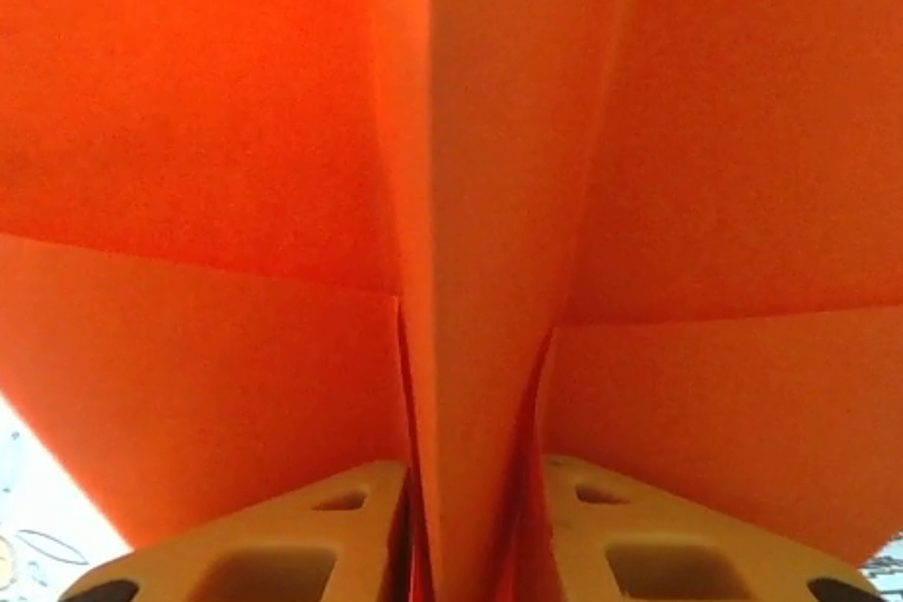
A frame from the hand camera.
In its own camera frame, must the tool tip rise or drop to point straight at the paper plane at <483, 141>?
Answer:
up
